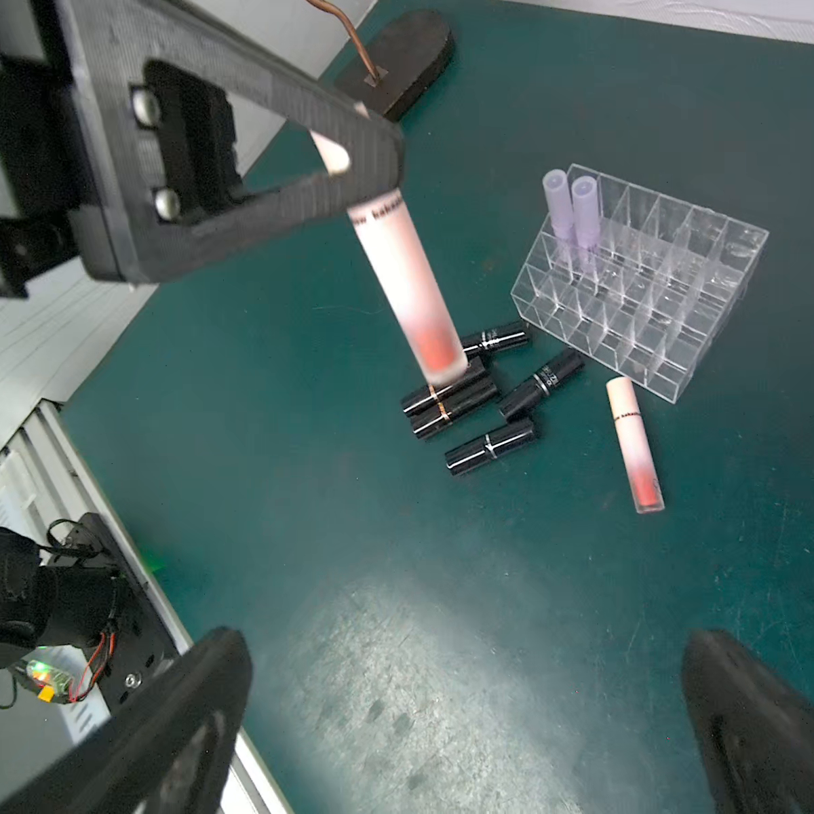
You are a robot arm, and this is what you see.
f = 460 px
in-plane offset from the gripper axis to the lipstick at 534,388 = Right 2.4 in, then down 2.8 in.
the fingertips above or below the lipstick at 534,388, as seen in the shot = Below.
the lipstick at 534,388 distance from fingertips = 11.3 in.
